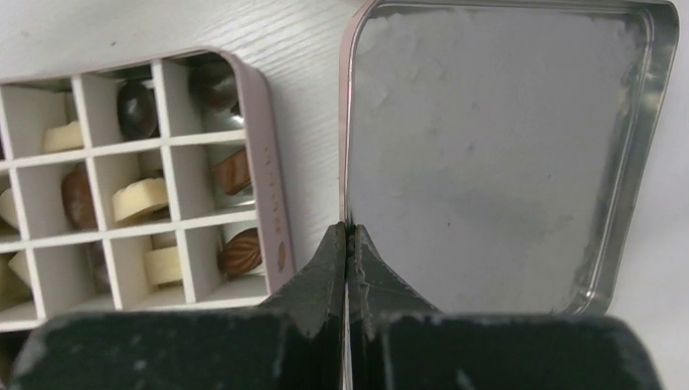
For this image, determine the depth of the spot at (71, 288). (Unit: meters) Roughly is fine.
Around 0.27 m.

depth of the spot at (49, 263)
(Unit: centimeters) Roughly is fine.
Around 25 cm.

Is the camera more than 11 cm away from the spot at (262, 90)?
Yes.

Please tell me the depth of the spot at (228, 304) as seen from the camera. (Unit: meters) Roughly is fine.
Around 0.24 m.

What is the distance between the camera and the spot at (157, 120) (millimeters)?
Around 256 mm.

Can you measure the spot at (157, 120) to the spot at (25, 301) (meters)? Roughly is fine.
Around 0.15 m.

